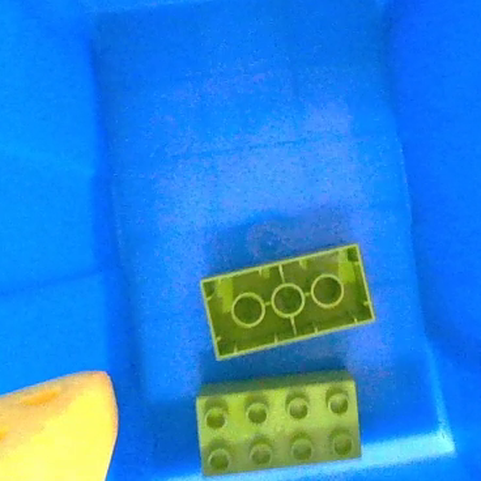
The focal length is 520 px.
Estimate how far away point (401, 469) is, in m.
0.207
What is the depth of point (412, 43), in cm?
20.2
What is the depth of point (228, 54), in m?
0.225
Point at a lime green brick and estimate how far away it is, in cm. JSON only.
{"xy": [293, 420], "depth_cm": 19.9}
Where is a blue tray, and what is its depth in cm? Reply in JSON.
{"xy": [156, 92], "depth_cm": 22.2}
